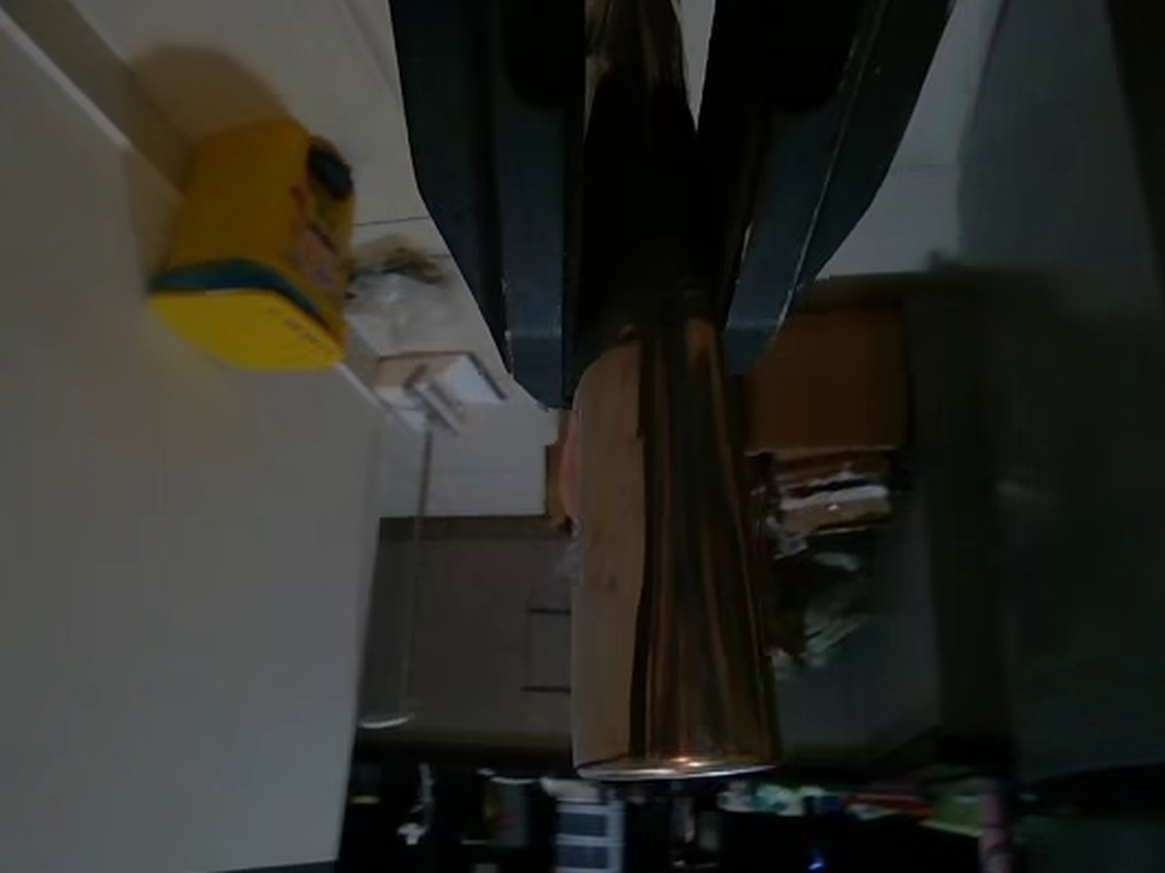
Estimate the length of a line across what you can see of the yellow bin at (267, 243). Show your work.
Real size: about 20.3 cm
Edges: (175, 238), (350, 248)
Size in the image = sqrt((350 - 175)^2 + (248 - 238)^2) = 175 px
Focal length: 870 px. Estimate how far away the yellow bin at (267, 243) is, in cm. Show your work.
Depth = focal length * real size / size in the image = 870 * 20.3 / 175 = 100.9 cm
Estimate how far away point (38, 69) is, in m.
0.858
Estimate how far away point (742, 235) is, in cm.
7.4
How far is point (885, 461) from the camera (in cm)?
119.3
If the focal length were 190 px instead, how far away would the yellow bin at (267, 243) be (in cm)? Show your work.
Depth = focal length * real size / size in the image = 190 * 20.3 / 175 = 22.0 cm
